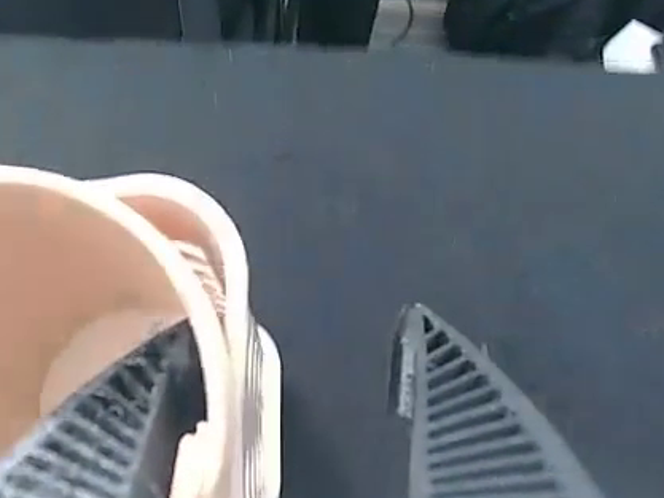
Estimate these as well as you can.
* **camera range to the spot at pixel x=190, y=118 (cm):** 34.9
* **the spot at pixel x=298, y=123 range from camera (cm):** 34.8
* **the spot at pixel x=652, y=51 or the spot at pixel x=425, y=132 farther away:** spot at pixel x=652, y=51
